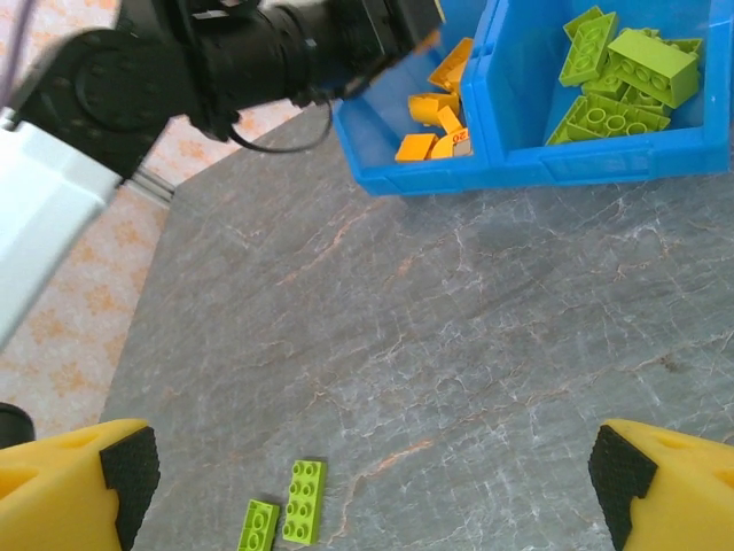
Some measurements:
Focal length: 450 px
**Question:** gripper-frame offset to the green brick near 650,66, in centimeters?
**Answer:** 19.6 centimeters to the right, then 6.6 centimeters up, then 27.5 centimeters forward

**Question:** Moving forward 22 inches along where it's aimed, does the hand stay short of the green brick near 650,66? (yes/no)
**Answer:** no

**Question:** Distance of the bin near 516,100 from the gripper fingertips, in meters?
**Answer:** 0.342 meters

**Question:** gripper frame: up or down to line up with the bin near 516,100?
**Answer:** up

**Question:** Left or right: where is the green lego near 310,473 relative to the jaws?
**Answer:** left

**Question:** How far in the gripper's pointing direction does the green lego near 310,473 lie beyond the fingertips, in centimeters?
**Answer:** 20.8 centimeters

